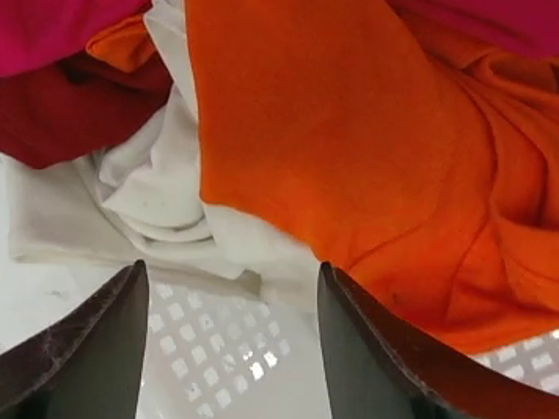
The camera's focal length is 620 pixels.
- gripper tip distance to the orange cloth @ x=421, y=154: 0.083 m
